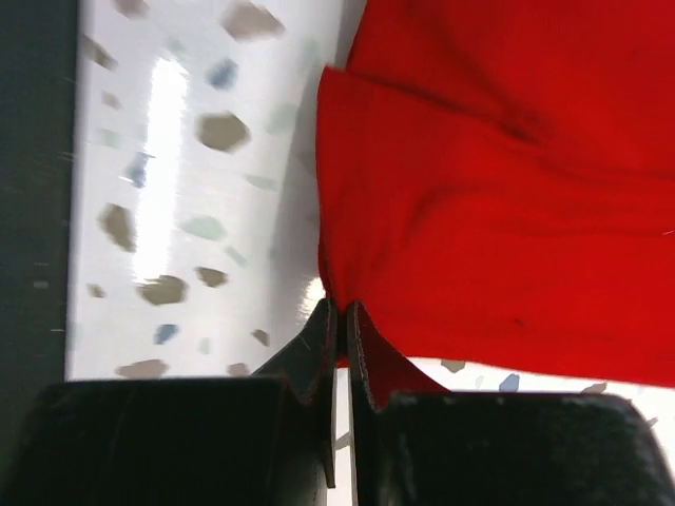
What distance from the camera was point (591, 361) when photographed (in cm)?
22.0

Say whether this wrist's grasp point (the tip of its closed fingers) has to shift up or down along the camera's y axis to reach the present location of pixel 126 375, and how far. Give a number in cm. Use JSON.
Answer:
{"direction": "down", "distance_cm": 3.4}

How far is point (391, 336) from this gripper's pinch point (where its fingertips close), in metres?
0.048

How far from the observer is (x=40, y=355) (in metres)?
0.172

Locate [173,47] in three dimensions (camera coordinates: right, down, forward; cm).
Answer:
(-6.2, -7.6, 14.8)

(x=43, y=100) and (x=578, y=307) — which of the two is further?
(x=578, y=307)

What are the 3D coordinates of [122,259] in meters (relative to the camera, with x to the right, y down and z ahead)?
(-0.091, 0.000, 0.168)

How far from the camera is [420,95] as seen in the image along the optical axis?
0.539 feet

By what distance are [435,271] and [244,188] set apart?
0.089m

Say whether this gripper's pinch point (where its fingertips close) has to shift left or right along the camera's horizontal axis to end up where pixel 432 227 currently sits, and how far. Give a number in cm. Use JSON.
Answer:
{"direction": "right", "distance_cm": 3.8}

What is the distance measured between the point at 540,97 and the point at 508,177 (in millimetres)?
33

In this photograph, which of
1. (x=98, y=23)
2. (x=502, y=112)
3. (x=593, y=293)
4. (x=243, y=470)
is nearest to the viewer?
(x=243, y=470)

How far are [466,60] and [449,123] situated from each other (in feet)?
0.079

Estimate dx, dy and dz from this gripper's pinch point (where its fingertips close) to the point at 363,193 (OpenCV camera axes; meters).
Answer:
(0.008, -0.044, 0.018)

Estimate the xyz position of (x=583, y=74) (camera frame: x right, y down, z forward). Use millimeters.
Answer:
(97, -76, 167)

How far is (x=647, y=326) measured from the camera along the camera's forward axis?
22.2 cm

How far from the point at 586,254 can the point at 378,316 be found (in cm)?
10.8

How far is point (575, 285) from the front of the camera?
8.02 inches

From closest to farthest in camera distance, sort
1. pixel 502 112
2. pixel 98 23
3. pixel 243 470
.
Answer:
pixel 243 470, pixel 98 23, pixel 502 112

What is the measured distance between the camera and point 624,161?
0.181 m

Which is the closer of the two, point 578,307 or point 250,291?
point 250,291

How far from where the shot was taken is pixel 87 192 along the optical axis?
0.518ft

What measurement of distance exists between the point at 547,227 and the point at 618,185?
3.7 centimetres

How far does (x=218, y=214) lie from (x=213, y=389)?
14.5 cm

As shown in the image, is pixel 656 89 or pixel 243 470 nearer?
pixel 243 470

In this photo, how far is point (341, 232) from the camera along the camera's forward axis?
16.6cm

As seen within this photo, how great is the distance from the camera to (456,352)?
0.202 m
